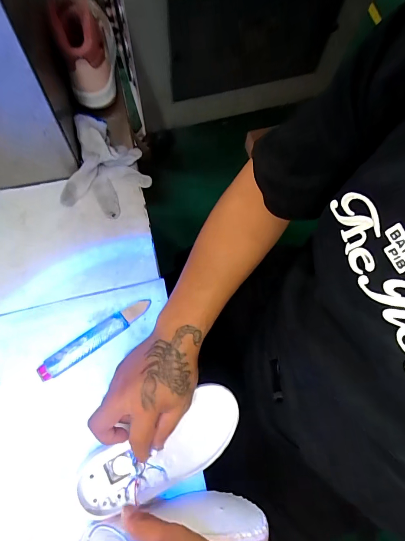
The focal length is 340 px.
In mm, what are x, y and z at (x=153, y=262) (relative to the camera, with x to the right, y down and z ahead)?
(-73, -13, 505)

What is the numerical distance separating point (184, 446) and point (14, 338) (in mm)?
265

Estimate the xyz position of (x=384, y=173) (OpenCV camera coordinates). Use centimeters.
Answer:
(12.6, -6.7, 23.5)

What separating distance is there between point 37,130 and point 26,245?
0.16m

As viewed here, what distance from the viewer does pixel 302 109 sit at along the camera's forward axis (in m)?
0.34

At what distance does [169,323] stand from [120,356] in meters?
0.11

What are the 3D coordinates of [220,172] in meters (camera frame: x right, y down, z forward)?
(0.072, -0.392, 1.359)

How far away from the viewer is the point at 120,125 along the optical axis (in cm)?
58.4

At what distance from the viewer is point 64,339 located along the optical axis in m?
0.46

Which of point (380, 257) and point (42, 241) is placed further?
point (42, 241)

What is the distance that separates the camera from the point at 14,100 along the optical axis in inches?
15.77

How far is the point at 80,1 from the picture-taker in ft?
1.68

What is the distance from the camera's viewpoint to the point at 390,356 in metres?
0.24

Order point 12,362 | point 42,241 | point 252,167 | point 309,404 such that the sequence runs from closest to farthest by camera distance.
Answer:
point 309,404, point 252,167, point 12,362, point 42,241

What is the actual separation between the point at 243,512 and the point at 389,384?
238 millimetres

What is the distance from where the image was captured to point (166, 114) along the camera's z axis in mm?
1263

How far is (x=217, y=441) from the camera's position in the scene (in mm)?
408

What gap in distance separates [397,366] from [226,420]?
0.24 metres

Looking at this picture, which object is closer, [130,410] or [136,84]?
[130,410]

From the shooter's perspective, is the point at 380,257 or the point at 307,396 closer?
the point at 380,257

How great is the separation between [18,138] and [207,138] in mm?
1136

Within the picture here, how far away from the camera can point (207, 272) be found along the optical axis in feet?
1.27

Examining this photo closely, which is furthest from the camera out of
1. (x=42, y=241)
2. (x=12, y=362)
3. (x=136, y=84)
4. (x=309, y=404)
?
(x=136, y=84)
